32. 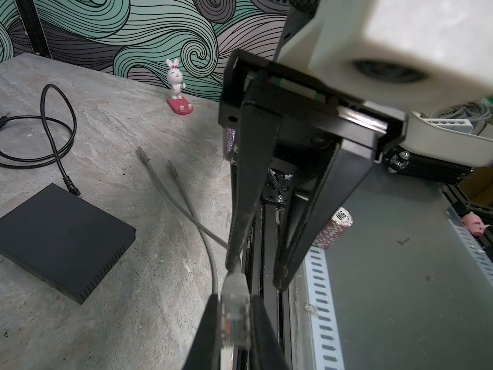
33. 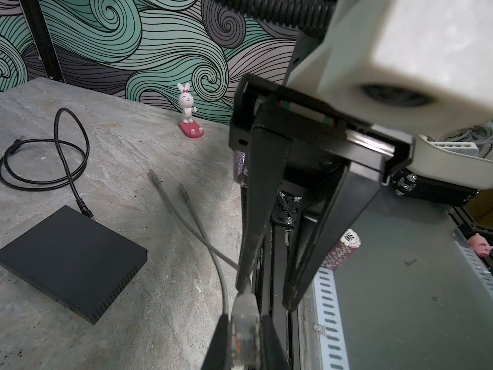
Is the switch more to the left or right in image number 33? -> left
